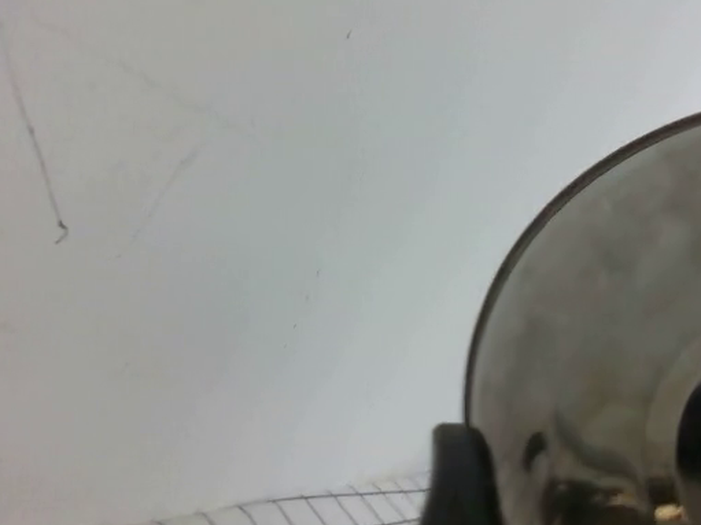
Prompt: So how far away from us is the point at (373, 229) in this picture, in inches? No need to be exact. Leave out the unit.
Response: 20

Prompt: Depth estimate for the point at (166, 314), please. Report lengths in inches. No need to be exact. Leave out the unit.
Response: 17

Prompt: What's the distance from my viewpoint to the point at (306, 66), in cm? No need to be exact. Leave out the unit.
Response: 38

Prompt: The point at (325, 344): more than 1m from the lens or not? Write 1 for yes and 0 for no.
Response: 0

